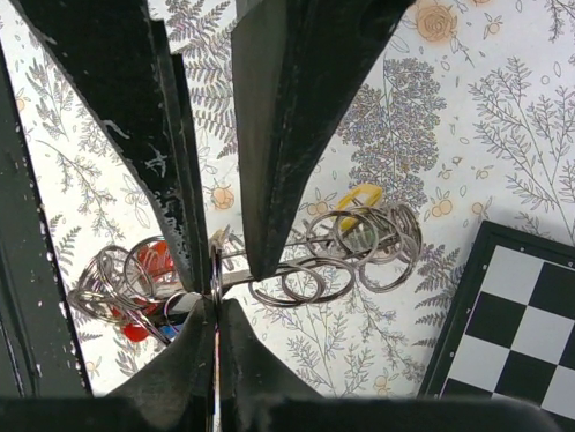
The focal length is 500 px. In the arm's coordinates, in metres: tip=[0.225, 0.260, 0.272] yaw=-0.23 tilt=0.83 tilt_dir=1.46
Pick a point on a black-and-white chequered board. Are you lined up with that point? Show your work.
Black-and-white chequered board: pixel (574, 333)
Spot straight below the gripper: (262, 250)
Gap right in the image ~ 0.233 m
Gap up in the image ~ -0.060 m
Image right, in the arm's axes = (cos(yaw), sin(yaw)) = (cos(-0.23), sin(-0.23)) = (0.974, -0.228)
Image up, in the arm's axes = (-sin(yaw), cos(yaw)) = (0.228, 0.974)
Move = gap right * image right + gap up * image up = 0.233 * (0.974, -0.228) + (-0.060) * (0.228, 0.974) = (0.213, -0.112) m
Target = tip + move = (0.225, 0.260) + (0.213, -0.112) = (0.438, 0.148) m
Distance to move = sqrt(0.213**2 + (-0.112)**2) = 0.241 m
Lined up (within 0.02 m)? 0.241 >= 0.02, so no
